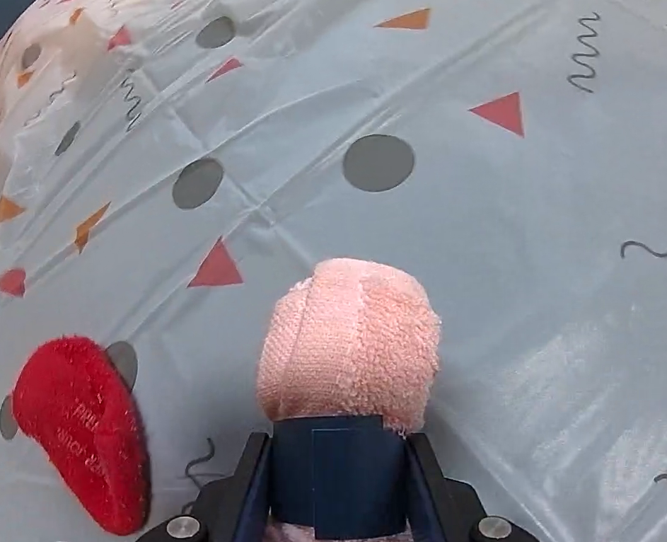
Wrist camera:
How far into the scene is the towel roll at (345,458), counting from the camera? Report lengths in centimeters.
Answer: about 9.2 cm
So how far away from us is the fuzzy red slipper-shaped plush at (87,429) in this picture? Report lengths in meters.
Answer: about 0.140 m
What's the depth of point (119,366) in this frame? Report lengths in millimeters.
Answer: about 183 mm
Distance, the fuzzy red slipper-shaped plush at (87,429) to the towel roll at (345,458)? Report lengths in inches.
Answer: about 4.3 in
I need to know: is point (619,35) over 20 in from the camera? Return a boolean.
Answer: false
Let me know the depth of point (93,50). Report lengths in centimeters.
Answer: about 29.8 cm
